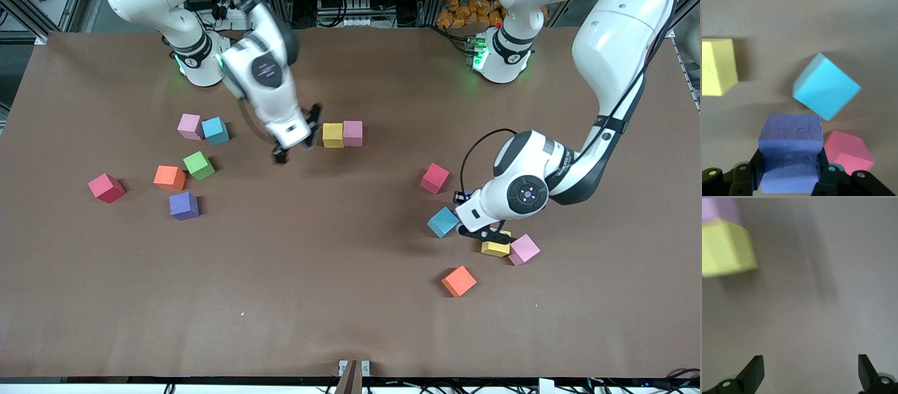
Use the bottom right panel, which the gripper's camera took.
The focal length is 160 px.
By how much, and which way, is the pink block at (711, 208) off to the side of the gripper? It comes to 129 mm left.
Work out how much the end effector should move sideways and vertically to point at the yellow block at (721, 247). Jog 123 mm left and 121 mm up.
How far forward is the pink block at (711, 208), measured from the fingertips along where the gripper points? The pink block at (711, 208) is 60 mm ahead.
